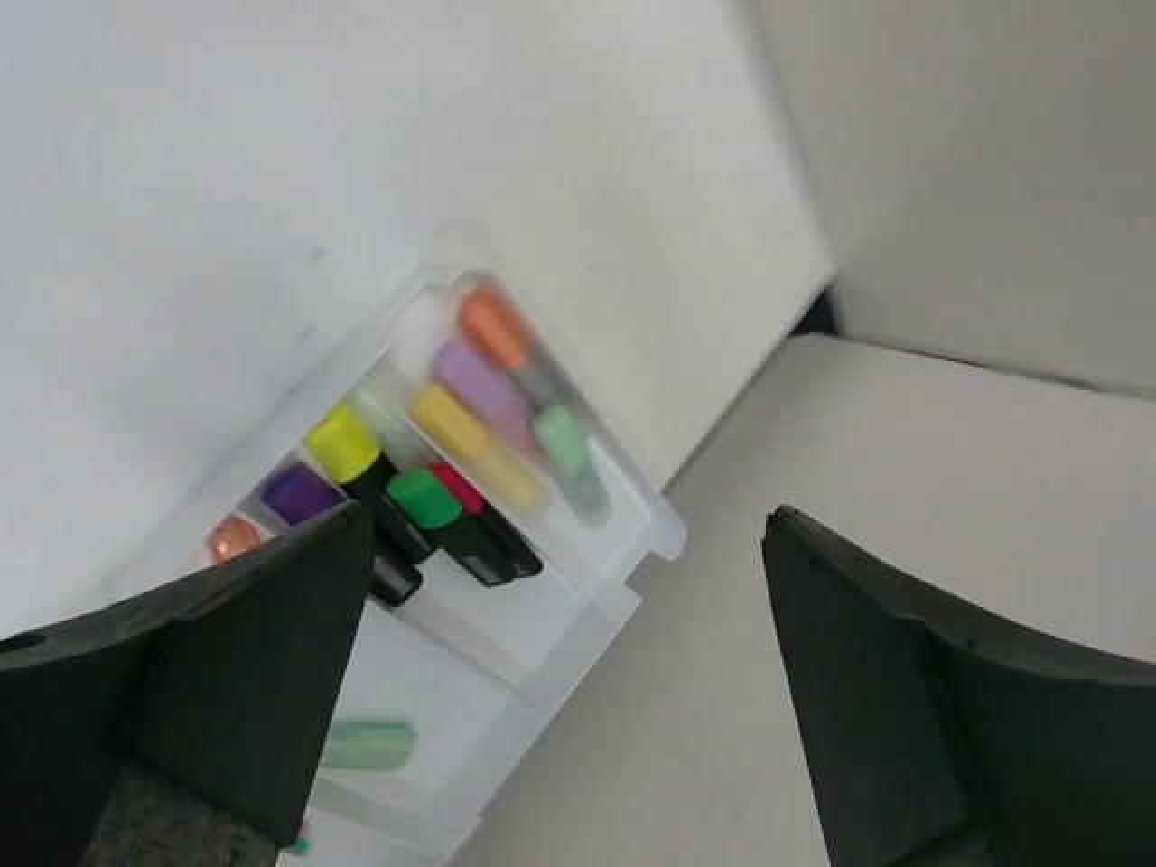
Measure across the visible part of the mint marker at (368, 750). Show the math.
True size ≈ 2.9 cm
Edge pixels: (368, 721), (368, 770)
Apparent size = 770 - 721 = 49 px
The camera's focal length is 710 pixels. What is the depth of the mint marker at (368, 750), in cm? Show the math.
Depth = focal length · true size / apparent size = 710 · 2.9 / 49 = 42.0 cm
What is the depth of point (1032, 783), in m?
0.059
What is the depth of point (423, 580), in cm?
41.9
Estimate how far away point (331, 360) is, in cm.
35.4
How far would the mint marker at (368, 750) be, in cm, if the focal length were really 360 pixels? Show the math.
Depth = focal length · true size / apparent size = 360 · 2.9 / 49 = 21.3 cm
